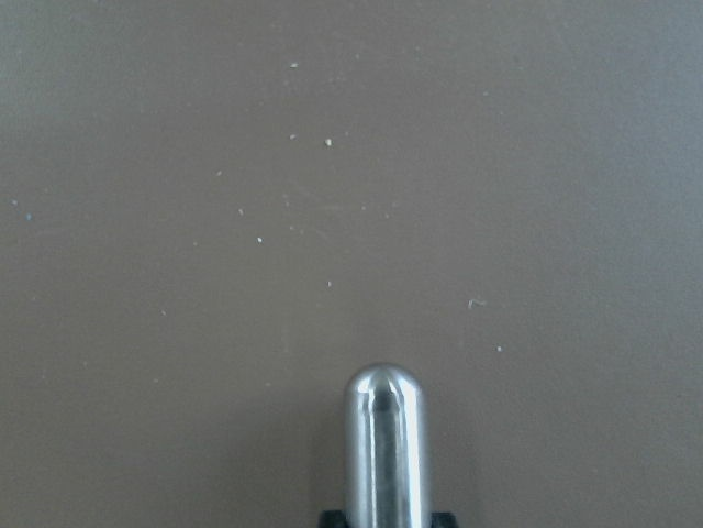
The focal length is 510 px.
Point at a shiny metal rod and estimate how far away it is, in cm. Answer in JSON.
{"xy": [387, 442], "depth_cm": 15.8}
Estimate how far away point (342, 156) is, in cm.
18.0
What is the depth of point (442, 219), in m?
0.18
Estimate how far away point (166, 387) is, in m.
0.16
